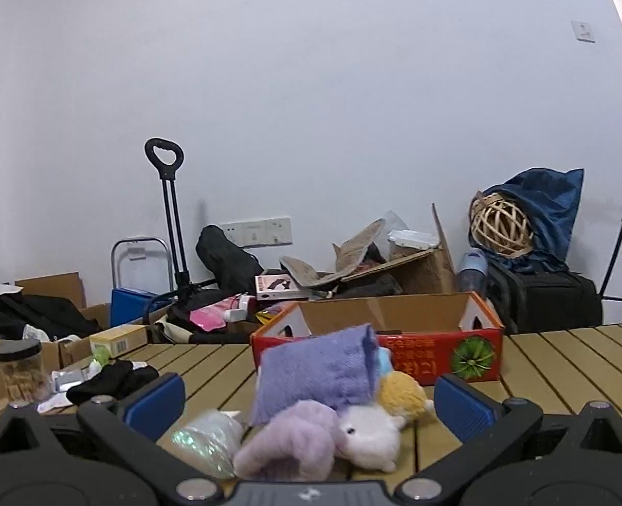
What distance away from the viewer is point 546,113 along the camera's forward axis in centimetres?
107.6

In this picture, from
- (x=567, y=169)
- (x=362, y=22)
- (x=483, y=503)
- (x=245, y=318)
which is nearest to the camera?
(x=483, y=503)

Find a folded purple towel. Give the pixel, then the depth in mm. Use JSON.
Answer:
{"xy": [321, 373], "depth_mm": 343}

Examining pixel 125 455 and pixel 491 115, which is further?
pixel 491 115

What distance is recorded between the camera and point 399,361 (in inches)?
18.09

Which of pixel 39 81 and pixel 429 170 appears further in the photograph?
pixel 39 81

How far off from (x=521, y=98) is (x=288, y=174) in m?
0.858

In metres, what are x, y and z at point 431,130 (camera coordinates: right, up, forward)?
(0.390, 0.407, 1.172)

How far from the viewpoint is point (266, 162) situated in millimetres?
1295

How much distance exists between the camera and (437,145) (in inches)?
46.15

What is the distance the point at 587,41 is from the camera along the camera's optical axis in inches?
39.35

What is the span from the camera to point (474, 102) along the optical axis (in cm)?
113.1

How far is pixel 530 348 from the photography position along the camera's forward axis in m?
0.519

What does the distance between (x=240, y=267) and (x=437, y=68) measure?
936mm

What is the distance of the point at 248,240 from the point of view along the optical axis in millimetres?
1328

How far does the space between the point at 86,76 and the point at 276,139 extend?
1024 millimetres

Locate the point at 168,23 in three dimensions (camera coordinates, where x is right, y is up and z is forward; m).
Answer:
(-0.591, 0.978, 1.320)

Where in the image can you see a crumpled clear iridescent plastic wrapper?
(207, 440)

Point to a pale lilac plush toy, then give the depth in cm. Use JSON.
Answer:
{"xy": [295, 446], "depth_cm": 24.7}

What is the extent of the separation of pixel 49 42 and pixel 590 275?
8.777 feet
